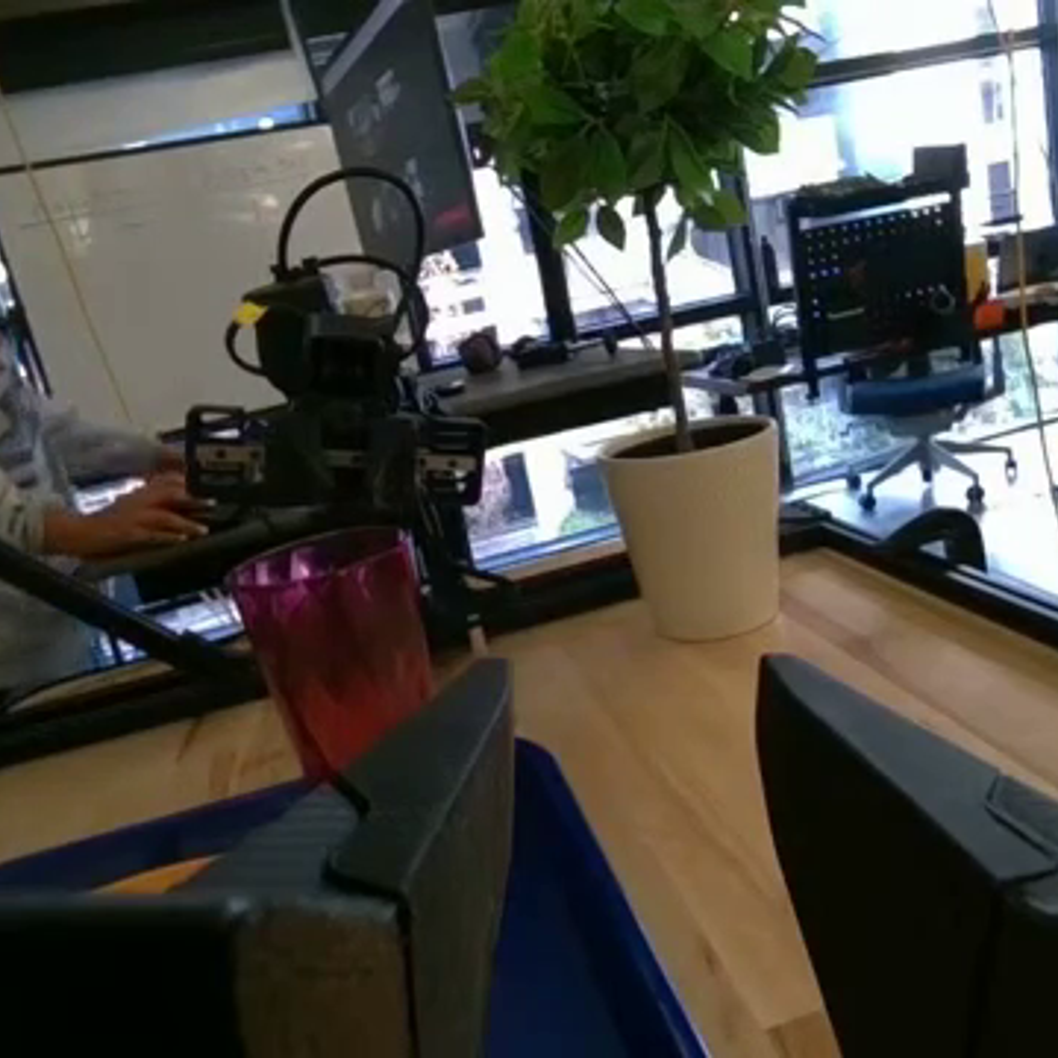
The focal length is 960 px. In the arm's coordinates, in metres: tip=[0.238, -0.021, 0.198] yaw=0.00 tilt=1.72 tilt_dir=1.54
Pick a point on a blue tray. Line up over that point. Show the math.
Blue tray: at (586, 1003)
Spot straight below the gripper: below the picture
Offset right in the picture ≈ -0.038 m
Offset up in the picture ≈ 0.217 m
Picture right, in the arm's axes = (cos(yaw), sin(yaw)) = (cos(0.00), sin(0.00)) = (1.000, 0.000)
Picture up, in the arm's axes = (-sin(yaw), cos(yaw)) = (0.000, 1.000)
Move = offset right × picture right + offset up × picture up = -0.038 × (1.000, 0.000) + 0.217 × (0.000, 1.000) = (-0.038, 0.217) m
Goal = tip + move = (0.238, -0.021) + (-0.038, 0.217) = (0.200, 0.196) m
Distance to move = √((-0.038)² + 0.217²) = 0.220 m
Lined up to begin with (within 0.02 m)? 0.220 ≥ 0.02, so no
